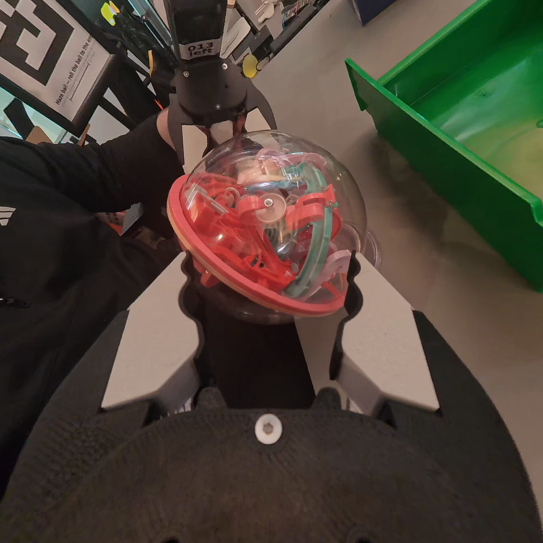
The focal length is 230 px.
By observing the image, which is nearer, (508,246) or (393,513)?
(393,513)

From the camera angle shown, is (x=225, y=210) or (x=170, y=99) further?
(x=170, y=99)

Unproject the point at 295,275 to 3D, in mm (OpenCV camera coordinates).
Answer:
(15, 2, 138)

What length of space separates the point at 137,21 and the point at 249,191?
7.974 feet

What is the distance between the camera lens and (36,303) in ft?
0.824

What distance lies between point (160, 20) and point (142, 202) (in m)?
1.484

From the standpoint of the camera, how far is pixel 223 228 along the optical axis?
13.9cm

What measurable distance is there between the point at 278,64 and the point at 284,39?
8.8 cm

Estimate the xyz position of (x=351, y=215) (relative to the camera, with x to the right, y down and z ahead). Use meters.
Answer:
(0.055, -0.038, 0.157)

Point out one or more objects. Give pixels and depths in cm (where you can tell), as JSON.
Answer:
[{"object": "green bin", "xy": [470, 147]}, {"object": "maze ball", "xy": [264, 223], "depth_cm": 13.9}]

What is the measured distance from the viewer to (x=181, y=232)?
0.436ft

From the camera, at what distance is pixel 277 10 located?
0.734 metres

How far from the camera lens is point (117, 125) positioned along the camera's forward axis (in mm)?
2968

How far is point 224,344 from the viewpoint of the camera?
32.8cm

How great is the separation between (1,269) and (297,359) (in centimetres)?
33.7

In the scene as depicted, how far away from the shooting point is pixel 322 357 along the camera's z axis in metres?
0.247

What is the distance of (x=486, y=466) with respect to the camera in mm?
47
